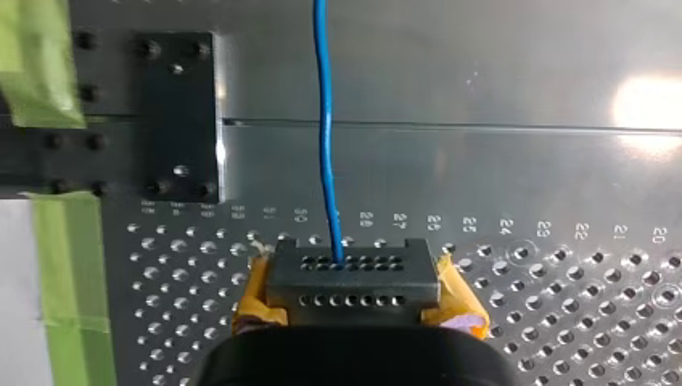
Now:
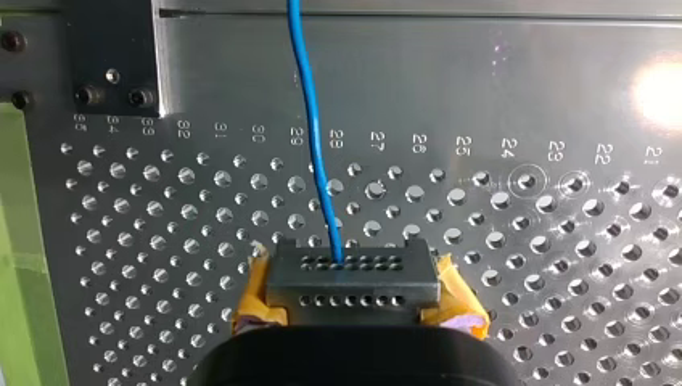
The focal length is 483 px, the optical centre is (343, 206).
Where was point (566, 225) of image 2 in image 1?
[554, 287]
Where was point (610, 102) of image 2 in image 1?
[583, 191]
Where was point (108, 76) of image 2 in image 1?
[176, 170]
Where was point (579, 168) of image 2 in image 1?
[563, 241]
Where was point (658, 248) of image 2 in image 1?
[628, 304]
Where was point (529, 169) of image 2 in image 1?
[523, 243]
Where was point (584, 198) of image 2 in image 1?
[567, 265]
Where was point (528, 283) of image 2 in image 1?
[525, 334]
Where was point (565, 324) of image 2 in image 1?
[556, 367]
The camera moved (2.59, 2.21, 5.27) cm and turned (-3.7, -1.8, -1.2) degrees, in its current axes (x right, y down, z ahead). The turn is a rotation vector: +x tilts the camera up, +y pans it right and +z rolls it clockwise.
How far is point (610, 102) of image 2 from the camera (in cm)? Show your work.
In image 1: (583, 191)
Lens distortion: small
Corrected for the turn = (583, 191) rotated by (3.7, 1.8, 1.2) degrees = (604, 164)
Disparity in y = 164 - 102 = 62 px
Pixels from centre = 164 - 206 = -42 px
Depth = (focal length * move down - pixels from centre * move ahead) / disparity = (483 * 2.21 - (-42) * 5.27) / 62 = (1067.43 - (-221.34)) / 62 = 1288.77 / 62 = 20.8 cm
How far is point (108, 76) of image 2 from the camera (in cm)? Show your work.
In image 1: (176, 170)
Lens distortion: small
Corrected for the turn = (176, 170) rotated by (3.7, 1.8, 1.2) degrees = (193, 136)
Disparity in x = 193 - 108 = 85 px
Pixels from centre = 193 - 343 = -150 px
Depth = (focal length * move right - pixels from centre * move ahead) / disparity = (483 * 2.59 - (-150) * 5.27) / 85 = (1250.97 - (-790.5)) / 85 = 2041.47 / 85 = 24.0 cm
